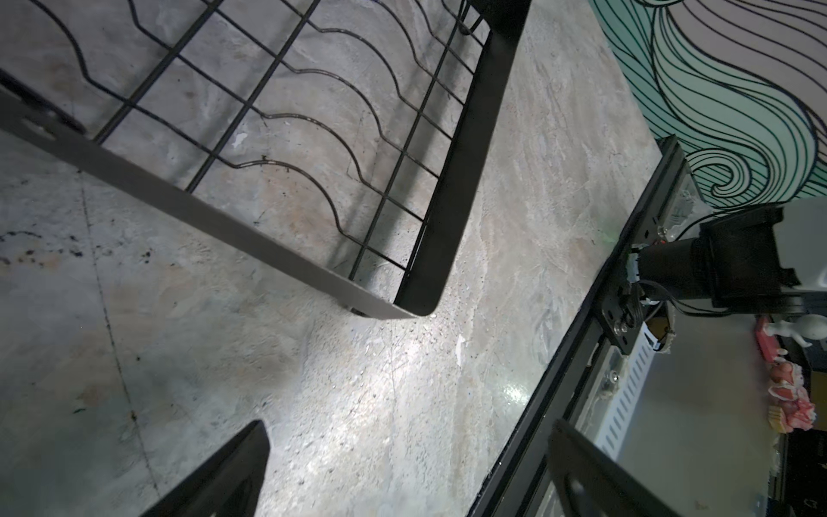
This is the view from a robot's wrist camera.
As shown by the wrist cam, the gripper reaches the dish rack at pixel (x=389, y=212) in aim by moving up.
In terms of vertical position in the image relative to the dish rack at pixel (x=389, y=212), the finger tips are further down.
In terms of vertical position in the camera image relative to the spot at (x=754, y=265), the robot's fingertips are further down.
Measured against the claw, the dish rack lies left.
